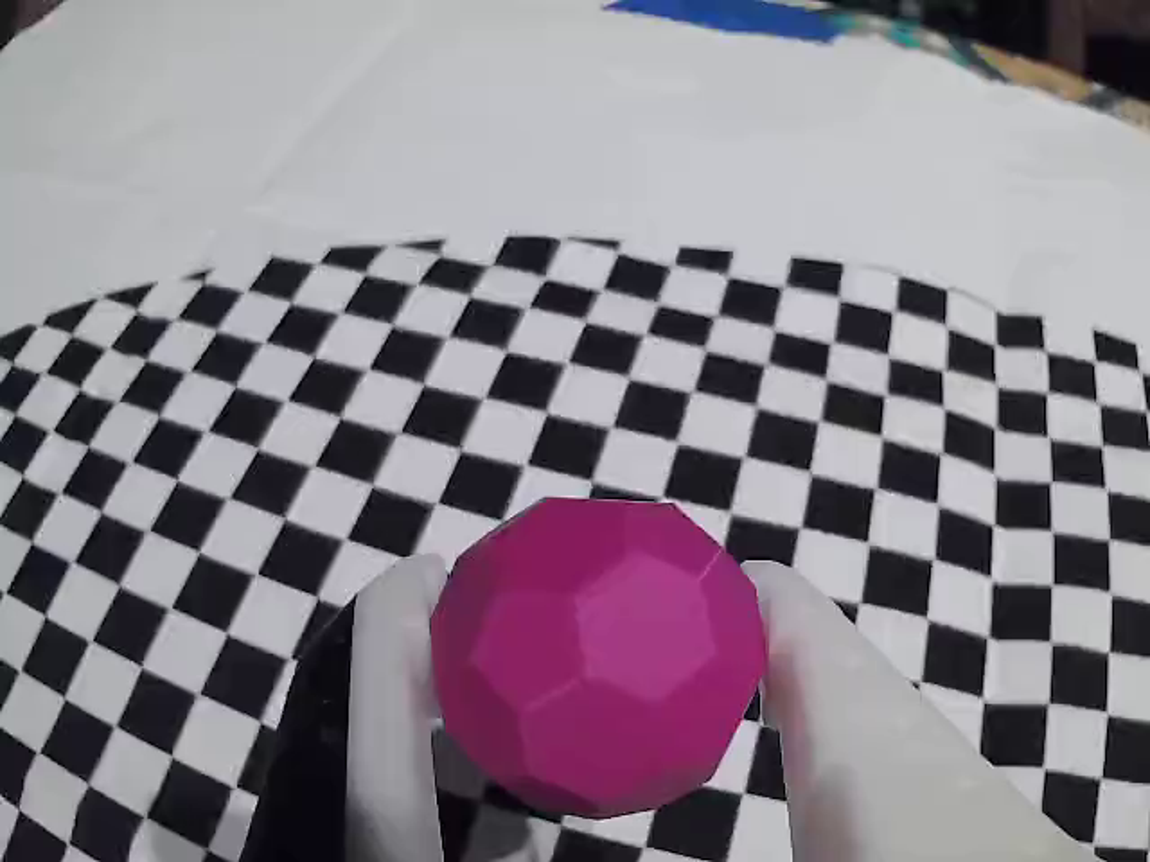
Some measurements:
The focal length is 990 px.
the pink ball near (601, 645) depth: 90 mm
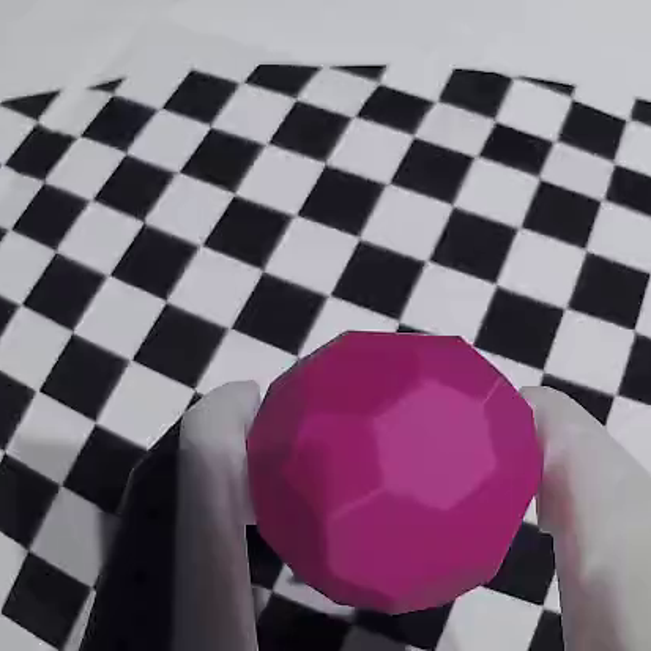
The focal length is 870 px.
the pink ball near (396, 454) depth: 92 mm
